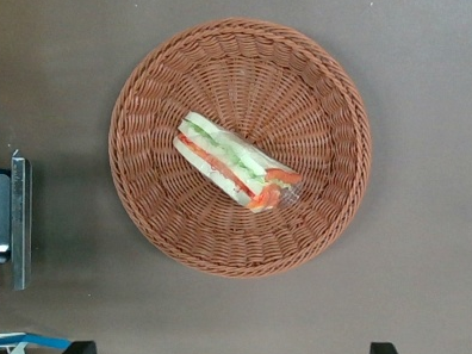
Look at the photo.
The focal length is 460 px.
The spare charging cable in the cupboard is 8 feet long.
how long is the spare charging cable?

It's 8 feet long.

Is the basket at pixel (155, 76) positioned to the left or right of the gripper in this frame?

left

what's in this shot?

A top-down view of a round brown woven basket holding a wrapped sandwich on a plain grey-brown surface, with bits of dark and metallic hardware at the edges.

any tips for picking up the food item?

Grip it gently across its narrow width so the soft filling doesn't get squashed.

Q: in the end effector's frame, how should the end effector translate to align with the sandwich at pixel (235, 160) (mm)? Count right and up as positive.

(-23, +42)

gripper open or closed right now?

Can't tell from this view

